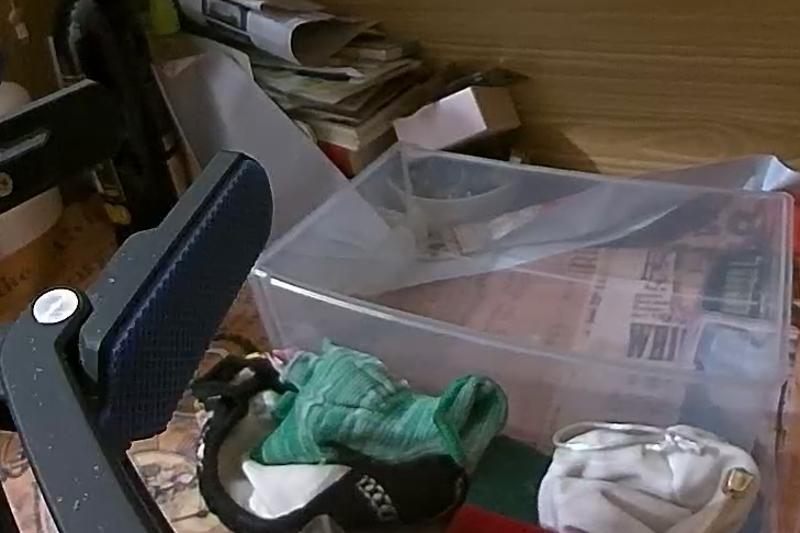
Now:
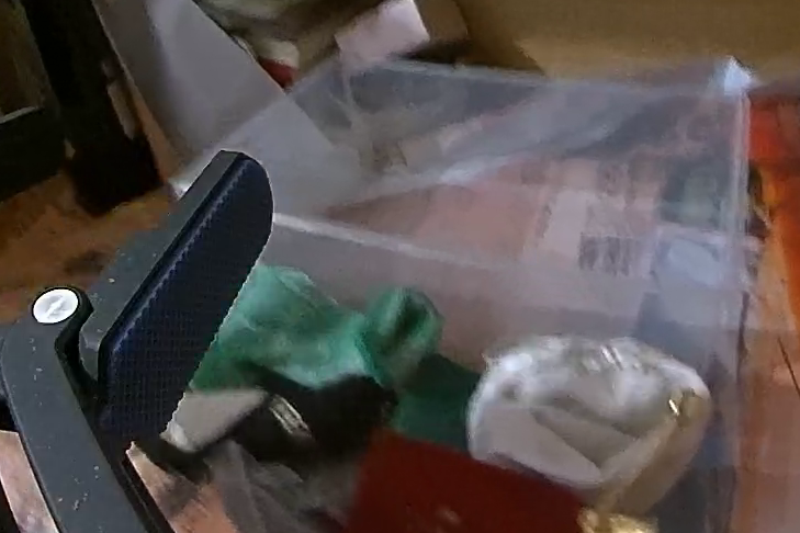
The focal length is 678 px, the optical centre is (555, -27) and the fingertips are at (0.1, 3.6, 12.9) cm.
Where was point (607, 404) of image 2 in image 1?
[667, 482]
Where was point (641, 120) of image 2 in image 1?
[684, 211]
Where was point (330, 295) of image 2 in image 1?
[401, 378]
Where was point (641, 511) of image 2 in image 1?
out of view
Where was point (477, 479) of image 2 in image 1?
out of view
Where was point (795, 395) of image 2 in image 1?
out of view
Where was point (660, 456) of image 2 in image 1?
[713, 527]
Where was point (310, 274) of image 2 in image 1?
[379, 358]
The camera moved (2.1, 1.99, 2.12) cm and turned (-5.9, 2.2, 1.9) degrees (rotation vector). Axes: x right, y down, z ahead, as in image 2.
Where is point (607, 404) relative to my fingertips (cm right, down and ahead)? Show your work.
In image 1: (667, 482)
Lens distortion: too large to triangulate
Depth ≈ 19.1 cm
Right of the camera ≈ 1.7 cm
Down from the camera ≈ 14.3 cm
From the fingertips = (right, down, depth) - fingertips = (1.7, 14.3, 19.1) - (0.1, 3.6, 12.9) = (1.6, 10.7, 6.2) cm
Would closing now pinch that exact spot? no
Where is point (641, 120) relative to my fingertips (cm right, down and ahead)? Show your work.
In image 1: (684, 211)
Lens distortion: too large to triangulate
Depth ≈ 37.9 cm
Right of the camera ≈ 4.9 cm
Down from the camera ≈ 8.4 cm
From the fingertips = (right, down, depth) - fingertips = (4.9, 8.4, 37.9) - (0.1, 3.6, 12.9) = (4.8, 4.8, 25.0) cm
Would closing now pinch that exact spot? no
